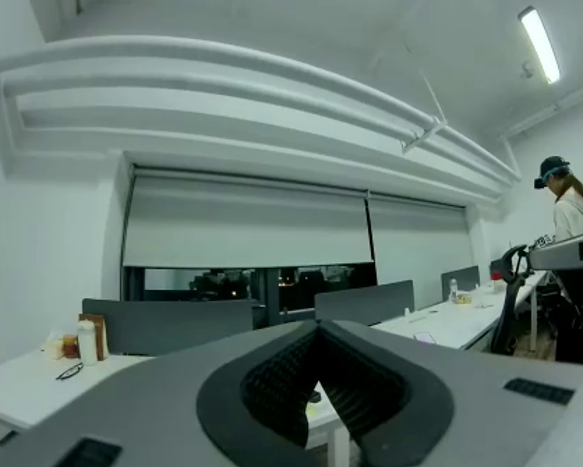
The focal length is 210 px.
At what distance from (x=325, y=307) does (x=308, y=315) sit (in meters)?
0.39

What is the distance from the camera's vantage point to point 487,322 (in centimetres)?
80.7

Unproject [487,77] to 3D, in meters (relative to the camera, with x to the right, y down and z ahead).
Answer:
(2.440, -1.981, 1.578)

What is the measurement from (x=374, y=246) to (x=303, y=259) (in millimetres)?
642

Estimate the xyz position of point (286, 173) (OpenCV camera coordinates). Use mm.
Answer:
(-37, -405, 1388)

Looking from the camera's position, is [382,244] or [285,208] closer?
[285,208]

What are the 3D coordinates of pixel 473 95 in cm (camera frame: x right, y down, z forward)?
(242.1, -186.5, 187.9)

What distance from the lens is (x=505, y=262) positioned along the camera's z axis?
599 mm

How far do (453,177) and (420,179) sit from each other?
0.51m

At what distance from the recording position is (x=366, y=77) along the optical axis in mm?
1745

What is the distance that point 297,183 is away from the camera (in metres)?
1.49

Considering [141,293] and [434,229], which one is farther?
[434,229]

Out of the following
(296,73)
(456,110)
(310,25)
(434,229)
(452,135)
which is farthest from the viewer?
(456,110)

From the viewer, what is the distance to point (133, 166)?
1.13 metres

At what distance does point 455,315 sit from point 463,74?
274.3cm

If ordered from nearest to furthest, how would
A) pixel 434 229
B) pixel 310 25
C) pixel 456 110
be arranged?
1. pixel 310 25
2. pixel 434 229
3. pixel 456 110

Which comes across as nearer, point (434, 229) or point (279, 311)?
point (279, 311)

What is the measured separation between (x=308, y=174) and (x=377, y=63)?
1.63 meters

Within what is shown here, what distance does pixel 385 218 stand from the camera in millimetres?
1742

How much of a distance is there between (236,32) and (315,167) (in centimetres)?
147.0

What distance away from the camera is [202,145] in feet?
3.76

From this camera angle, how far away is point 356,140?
1390 millimetres

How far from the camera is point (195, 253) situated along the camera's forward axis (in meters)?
1.22
